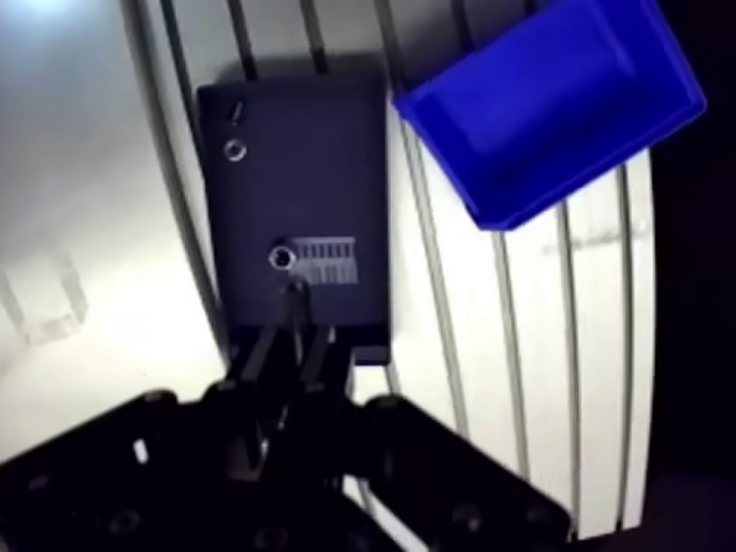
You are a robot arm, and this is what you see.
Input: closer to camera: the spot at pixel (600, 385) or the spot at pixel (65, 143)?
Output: the spot at pixel (65, 143)
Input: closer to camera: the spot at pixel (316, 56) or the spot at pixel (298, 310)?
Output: the spot at pixel (298, 310)
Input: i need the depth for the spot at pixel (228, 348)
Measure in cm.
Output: about 42 centimeters
